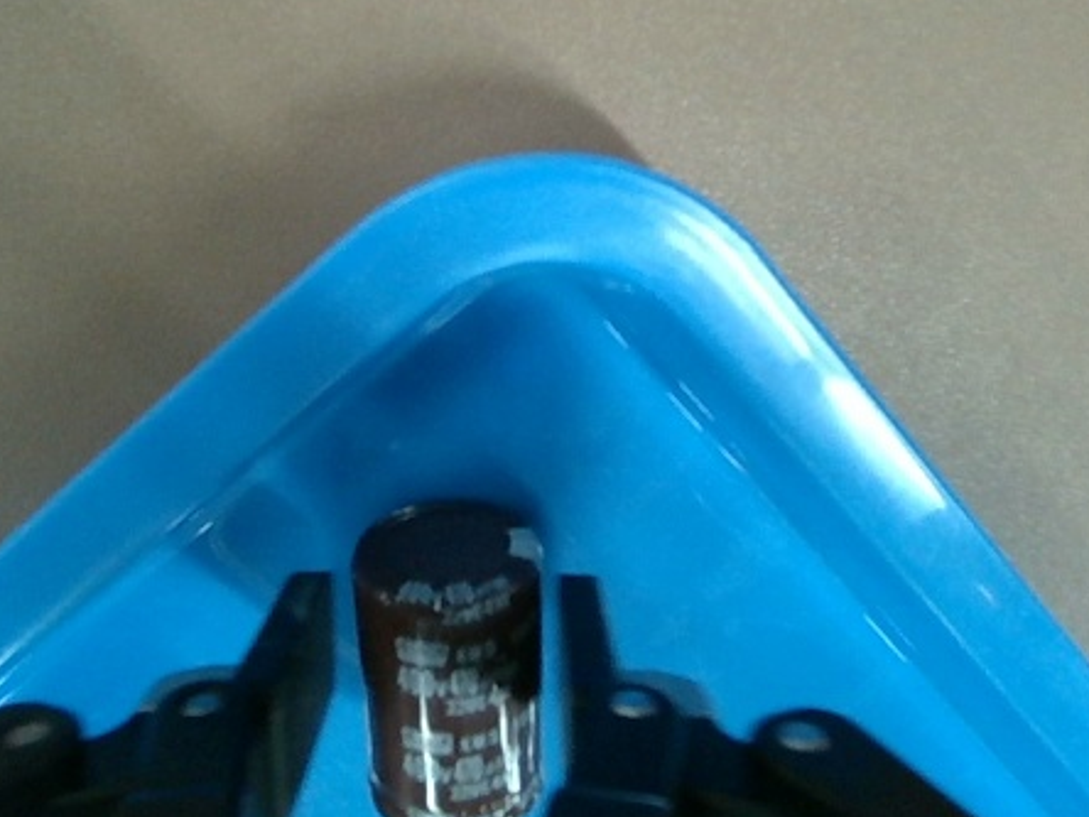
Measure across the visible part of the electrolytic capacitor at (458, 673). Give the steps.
True size ~ 2.7 cm
Opposite edges: (364, 673), (540, 673)
Size in the image = 540 - 364 = 176 px
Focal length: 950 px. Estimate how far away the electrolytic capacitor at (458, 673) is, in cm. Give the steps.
Distance = focal length * true size / size in the image = 950 * 2.7 / 176 = 14.6 cm
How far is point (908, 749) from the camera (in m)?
0.182
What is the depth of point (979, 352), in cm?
16.0
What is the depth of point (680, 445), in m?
0.160
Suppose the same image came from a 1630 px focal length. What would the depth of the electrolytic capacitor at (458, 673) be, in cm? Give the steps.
Distance = focal length * true size / size in the image = 1630 * 2.7 / 176 = 25.0 cm
